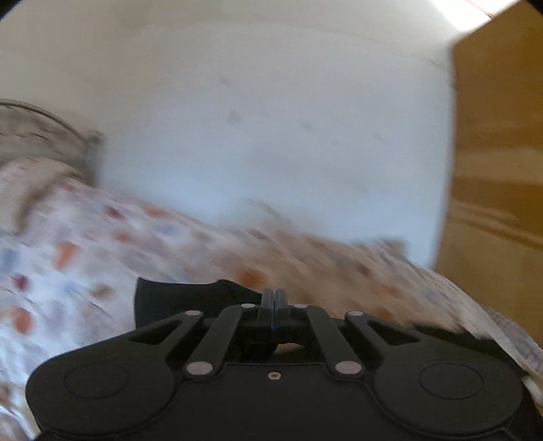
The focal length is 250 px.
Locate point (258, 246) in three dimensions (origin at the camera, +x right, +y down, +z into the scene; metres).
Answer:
(-0.047, 0.032, 0.709)

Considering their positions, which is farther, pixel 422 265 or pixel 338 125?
pixel 422 265

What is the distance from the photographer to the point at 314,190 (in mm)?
1412

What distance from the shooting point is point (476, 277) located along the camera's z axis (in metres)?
1.01

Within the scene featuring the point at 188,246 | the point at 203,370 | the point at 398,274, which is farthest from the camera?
the point at 398,274

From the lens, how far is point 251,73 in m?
1.28

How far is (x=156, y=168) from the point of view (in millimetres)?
1394

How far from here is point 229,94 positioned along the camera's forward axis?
4.279 feet

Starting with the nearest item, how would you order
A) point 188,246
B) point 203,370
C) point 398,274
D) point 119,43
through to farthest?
point 203,370 < point 188,246 < point 398,274 < point 119,43

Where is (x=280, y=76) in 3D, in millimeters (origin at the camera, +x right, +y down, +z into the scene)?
(32, -926, 1279)

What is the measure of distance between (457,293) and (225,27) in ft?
6.07

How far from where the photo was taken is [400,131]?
132.9 centimetres

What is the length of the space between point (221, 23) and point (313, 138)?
39.69 inches

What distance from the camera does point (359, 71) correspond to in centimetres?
126.1

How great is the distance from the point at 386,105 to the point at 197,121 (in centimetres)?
114.0

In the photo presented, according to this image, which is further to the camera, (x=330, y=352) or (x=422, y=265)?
(x=422, y=265)

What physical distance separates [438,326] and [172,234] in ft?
2.25

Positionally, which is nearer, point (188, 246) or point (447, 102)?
point (188, 246)

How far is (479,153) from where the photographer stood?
3.473 feet

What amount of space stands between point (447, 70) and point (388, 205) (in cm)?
116.9

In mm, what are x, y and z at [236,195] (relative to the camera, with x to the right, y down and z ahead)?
(-217, -220, 1424)

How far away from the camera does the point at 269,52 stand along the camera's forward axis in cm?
124.5

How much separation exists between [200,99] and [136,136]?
1.540 feet
